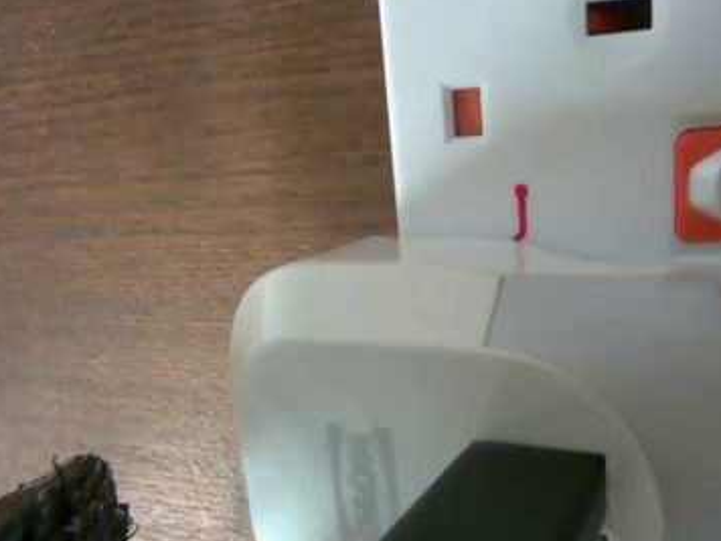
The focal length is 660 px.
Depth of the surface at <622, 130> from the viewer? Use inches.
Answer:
I'd estimate 3.4 inches.
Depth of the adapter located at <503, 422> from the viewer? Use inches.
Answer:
I'd estimate 2.7 inches.
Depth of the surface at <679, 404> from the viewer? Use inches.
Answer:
I'd estimate 2.5 inches.
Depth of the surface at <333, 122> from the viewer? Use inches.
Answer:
I'd estimate 5.4 inches.
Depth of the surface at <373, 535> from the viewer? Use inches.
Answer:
I'd estimate 3.2 inches.
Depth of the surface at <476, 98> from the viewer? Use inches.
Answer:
I'd estimate 3.8 inches.
